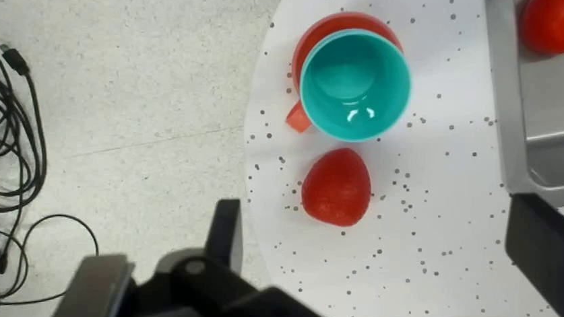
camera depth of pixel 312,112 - 0.226 metres
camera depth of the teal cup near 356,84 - 0.282 metres
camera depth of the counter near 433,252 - 0.328 metres
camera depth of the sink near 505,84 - 0.288 metres
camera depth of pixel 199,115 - 0.877 metres
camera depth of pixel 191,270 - 0.110 metres
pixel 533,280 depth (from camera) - 0.145 metres
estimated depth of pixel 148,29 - 0.845 metres
